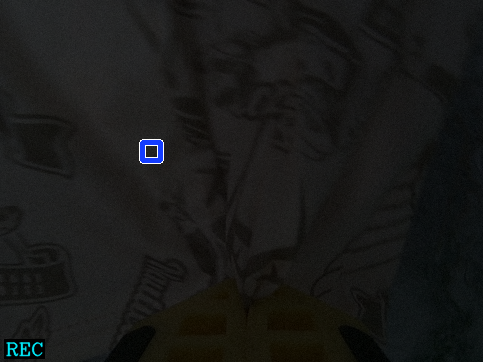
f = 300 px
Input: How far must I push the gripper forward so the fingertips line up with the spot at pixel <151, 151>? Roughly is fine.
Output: 4 cm.
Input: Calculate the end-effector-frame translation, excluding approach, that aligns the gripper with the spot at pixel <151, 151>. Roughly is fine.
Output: Left by 4 cm, up by 3 cm.
